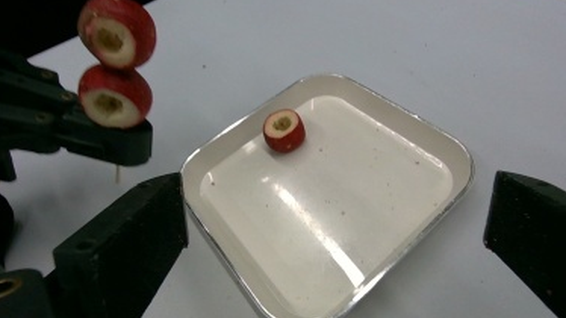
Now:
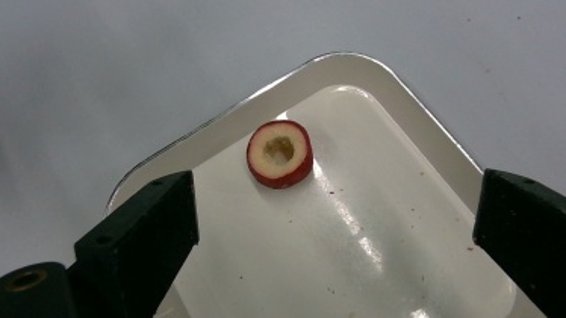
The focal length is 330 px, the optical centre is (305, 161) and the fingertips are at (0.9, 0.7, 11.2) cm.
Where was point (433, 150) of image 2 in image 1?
[380, 114]
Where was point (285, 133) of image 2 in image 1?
[285, 114]
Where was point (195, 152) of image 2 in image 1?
[229, 146]
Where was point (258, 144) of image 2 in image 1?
[269, 123]
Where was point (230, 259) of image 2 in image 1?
[258, 196]
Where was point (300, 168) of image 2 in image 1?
[296, 131]
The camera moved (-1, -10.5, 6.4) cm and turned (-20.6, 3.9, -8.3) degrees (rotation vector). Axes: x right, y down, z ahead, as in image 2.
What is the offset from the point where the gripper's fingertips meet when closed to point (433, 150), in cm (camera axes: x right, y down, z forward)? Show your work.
Match in image 1: (380, 114)
Lens distortion: small
Corrected for the turn = (380, 114) rotated by (20.6, -3.9, 8.3) degrees = (380, -6)
Disparity in y = -6 - 150 = -156 px
Pixels from centre = -6 - 161 = -167 px
Depth = (focal length * move down - pixels from centre * move ahead) / disparity = (330 * (-10.5) - (-167) * 6.4) / (-156) = (-3465 - (-1068.8)) / (-156) = -2396.2 / (-156) = 15.4 cm
Right of the camera = (x - centre x) * depth / focal length = (433 - 305) * 15.4 / 330 = 6.0 cm
Down from the camera = (y - centre y) * depth / focal length = (150 - 161) * 15.4 / 330 = -0.5 cm
From the fingertips = (right, down, depth) - fingertips = (6.0, -0.5, 15.4) - (0.9, 0.7, 11.2) = (5.1, -1.2, 4.2) cm
Between the fingers? no
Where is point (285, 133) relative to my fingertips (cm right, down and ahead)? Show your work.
Match in image 1: (285, 114)
Lens distortion: small
Corrected for the turn = (285, 114) rotated by (20.6, -3.9, 8.3) degrees = (275, -25)
Disparity in y = -25 - 133 = -158 px
Pixels from centre = -25 - 161 = -186 px
Depth = (focal length * move down - pixels from centre * move ahead) / disparity = (330 * (-10.5) - (-186) * 6.4) / (-158) = (-3465 - (-1190.4)) / (-158) = -2274.6 / (-158) = 14.4 cm
Right of the camera = (x - centre x) * depth / focal length = (285 - 305) * 14.4 / 330 = -0.9 cm
Down from the camera = (y - centre y) * depth / focal length = (133 - 161) * 14.4 / 330 = -1.2 cm
From the fingertips = (right, down, depth) - fingertips = (-0.9, -1.2, 14.4) - (0.9, 0.7, 11.2) = (-1.8, -1.9, 3.2) cm
Between the fingers? no
